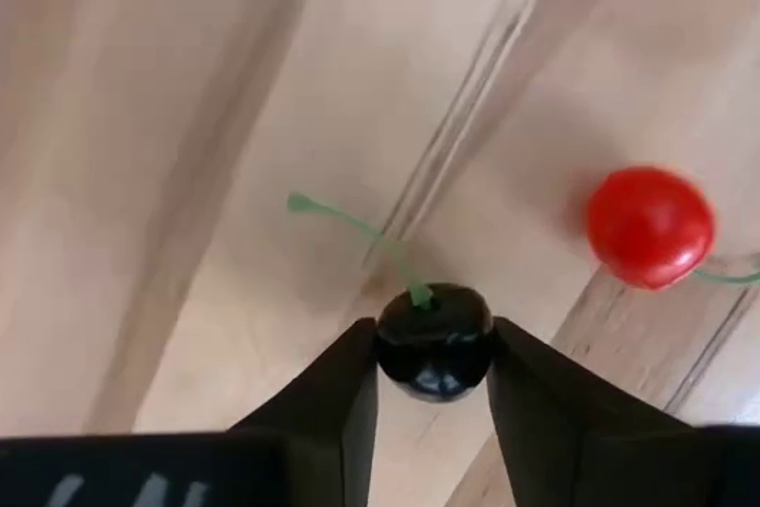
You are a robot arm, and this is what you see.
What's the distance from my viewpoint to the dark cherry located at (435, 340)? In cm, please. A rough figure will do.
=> 9 cm
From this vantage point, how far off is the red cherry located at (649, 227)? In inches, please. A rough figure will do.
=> 4 in
